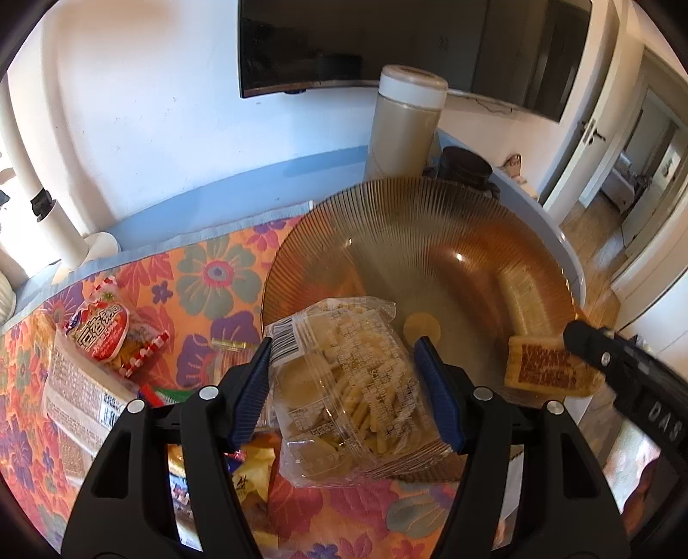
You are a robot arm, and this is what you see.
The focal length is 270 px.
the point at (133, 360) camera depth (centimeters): 17.7
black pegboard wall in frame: 0.
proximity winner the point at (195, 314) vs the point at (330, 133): point at (195, 314)
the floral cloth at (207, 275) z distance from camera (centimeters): 26.8
